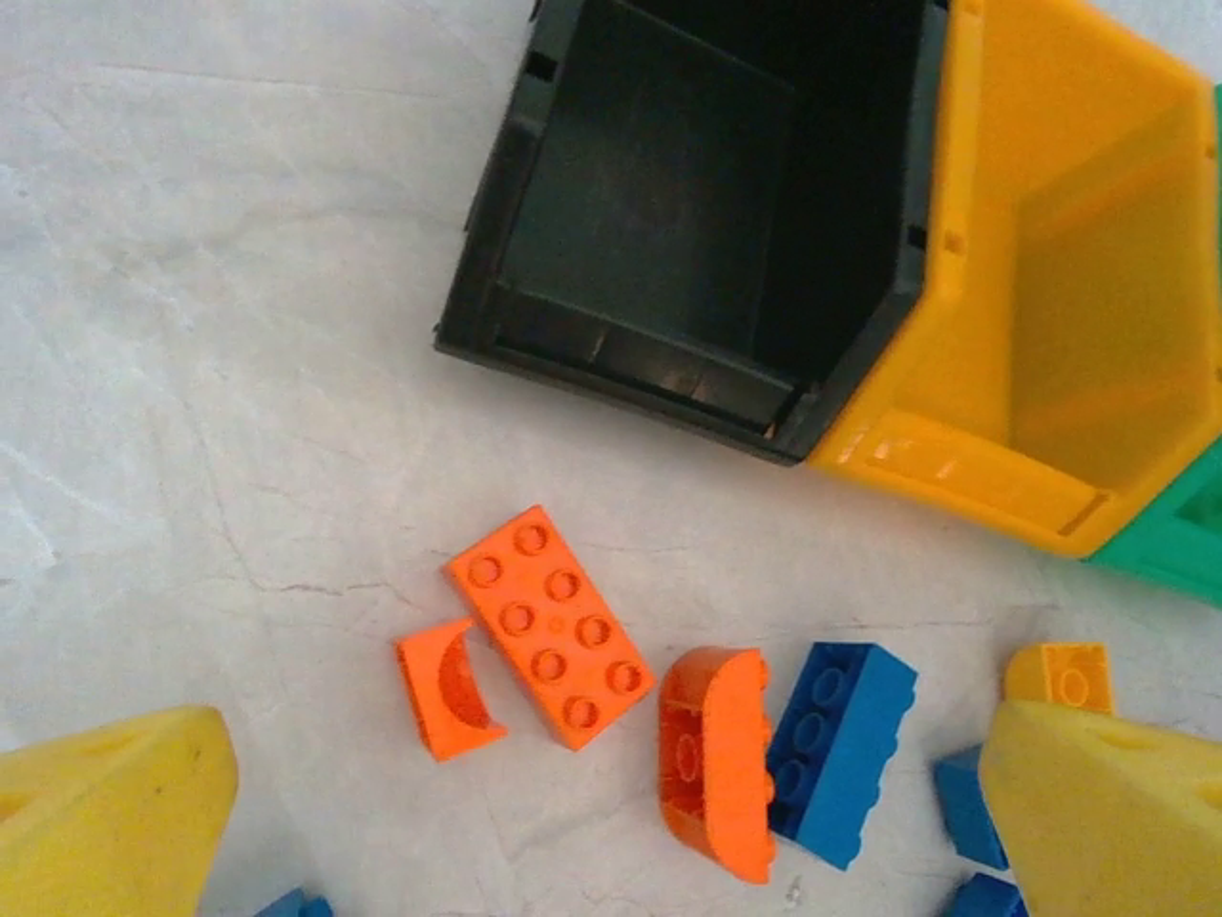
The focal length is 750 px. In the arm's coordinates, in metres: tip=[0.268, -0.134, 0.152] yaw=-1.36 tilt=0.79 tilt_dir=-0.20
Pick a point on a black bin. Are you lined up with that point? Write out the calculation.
Black bin: at (650, 211)
Going straight down, the gripper lands at: (448, 701)
Offset right in the image ≈ 0.069 m
Offset up in the image ≈ 0.166 m
Image right, in the arm's axes = (cos(yaw), sin(yaw)) = (cos(-1.36), sin(-1.36)) = (0.209, -0.978)
Image up, in the arm's axes = (-sin(yaw), cos(yaw)) = (0.978, 0.209)
Move = offset right × image right + offset up × image up = 0.069 × (0.209, -0.978) + 0.166 × (0.978, 0.209) = (0.177, -0.033) m
New position = tip + move = (0.268, -0.134) + (0.177, -0.033) = (0.445, -0.167) m
Length of the move = √(0.177² + (-0.033)²) = 0.180 m
Lined up (within 0.02 m)? 0.180 ≥ 0.02, so no
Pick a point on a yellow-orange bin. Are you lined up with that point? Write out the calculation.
Yellow-orange bin: at (1070, 287)
Going straight down, the gripper lands at: (448, 701)
Offset right in the image ≈ 0.241 m
Offset up in the image ≈ 0.152 m
Image right, in the arm's axes = (cos(yaw), sin(yaw)) = (cos(-1.36), sin(-1.36)) = (0.209, -0.978)
Image up, in the arm's axes = (-sin(yaw), cos(yaw)) = (0.978, 0.209)
Move = offset right × image right + offset up × image up = 0.241 × (0.209, -0.978) + 0.152 × (0.978, 0.209) = (0.199, -0.204) m
New position = tip + move = (0.268, -0.134) + (0.199, -0.204) = (0.467, -0.338) m
Length of the move = √(0.199² + (-0.204)²) = 0.285 m
Lined up (within 0.02 m)? 0.285 ≥ 0.02, so no
